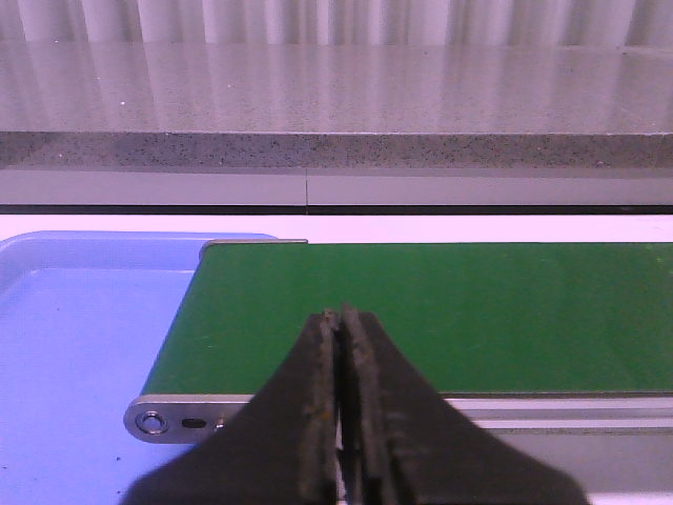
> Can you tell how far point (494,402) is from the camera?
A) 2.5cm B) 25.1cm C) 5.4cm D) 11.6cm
B) 25.1cm
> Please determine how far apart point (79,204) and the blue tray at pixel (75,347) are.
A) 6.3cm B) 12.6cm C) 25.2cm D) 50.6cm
C) 25.2cm
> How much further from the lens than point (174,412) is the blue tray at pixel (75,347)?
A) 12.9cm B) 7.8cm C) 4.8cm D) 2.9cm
A) 12.9cm
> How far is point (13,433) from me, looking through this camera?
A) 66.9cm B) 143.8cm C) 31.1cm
C) 31.1cm
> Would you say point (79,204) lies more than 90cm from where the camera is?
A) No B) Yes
A) No
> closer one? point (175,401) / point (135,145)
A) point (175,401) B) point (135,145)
A) point (175,401)
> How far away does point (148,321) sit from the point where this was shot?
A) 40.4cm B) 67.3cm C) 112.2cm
A) 40.4cm
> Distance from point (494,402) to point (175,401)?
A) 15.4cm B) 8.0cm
A) 15.4cm
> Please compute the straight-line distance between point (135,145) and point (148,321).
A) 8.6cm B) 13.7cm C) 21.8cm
C) 21.8cm
